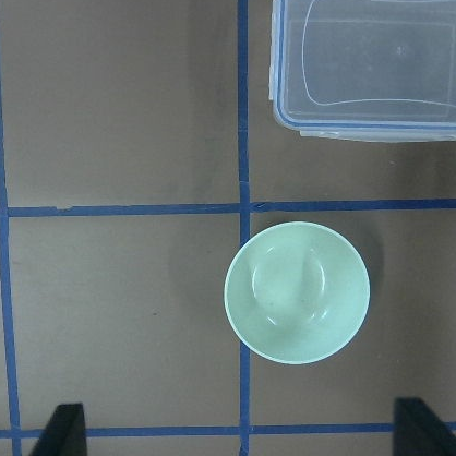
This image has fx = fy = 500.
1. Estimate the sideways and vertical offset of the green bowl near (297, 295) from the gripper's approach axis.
right: 8.8 cm and down: 4.3 cm
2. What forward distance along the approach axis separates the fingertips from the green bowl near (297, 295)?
35.7 cm
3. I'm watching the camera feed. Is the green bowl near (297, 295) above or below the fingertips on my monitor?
above
